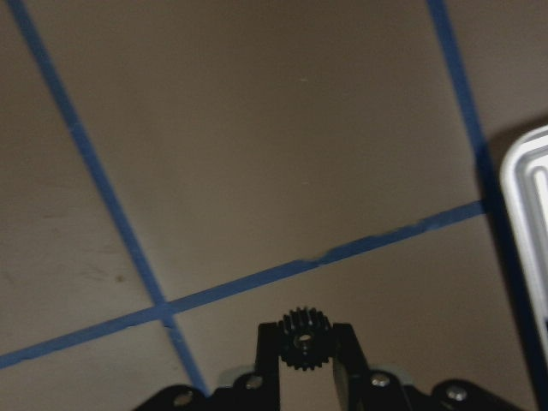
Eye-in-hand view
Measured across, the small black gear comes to 2 cm.
